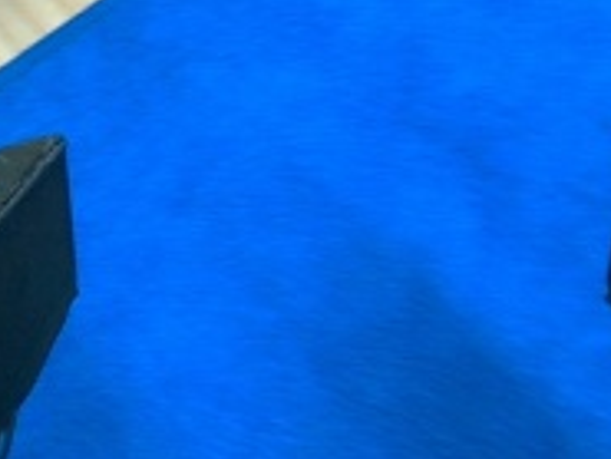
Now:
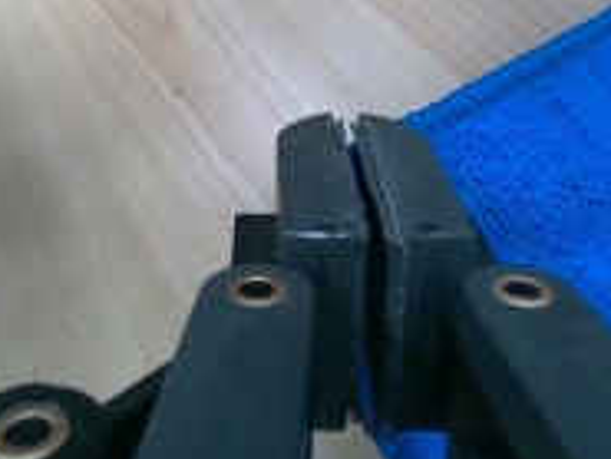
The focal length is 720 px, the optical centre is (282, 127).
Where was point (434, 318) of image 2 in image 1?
on the gripper
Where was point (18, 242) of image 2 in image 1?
out of view
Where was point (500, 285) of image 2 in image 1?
on the gripper
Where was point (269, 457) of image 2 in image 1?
on the gripper
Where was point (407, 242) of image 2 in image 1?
on the gripper
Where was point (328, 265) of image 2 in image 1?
on the gripper
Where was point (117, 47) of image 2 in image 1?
out of view
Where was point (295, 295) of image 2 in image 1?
on the gripper
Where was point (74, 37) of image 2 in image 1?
out of view
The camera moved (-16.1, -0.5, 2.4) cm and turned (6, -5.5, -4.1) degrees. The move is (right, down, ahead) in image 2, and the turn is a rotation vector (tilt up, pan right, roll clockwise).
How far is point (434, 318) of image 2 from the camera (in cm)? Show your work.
Match in image 1: it moves with the camera, so can't triangulate
Estimated depth ≈ 7.6 cm
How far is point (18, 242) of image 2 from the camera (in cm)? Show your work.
Match in image 1: out of view, so can't triangulate
Estimated depth ≈ 18.4 cm
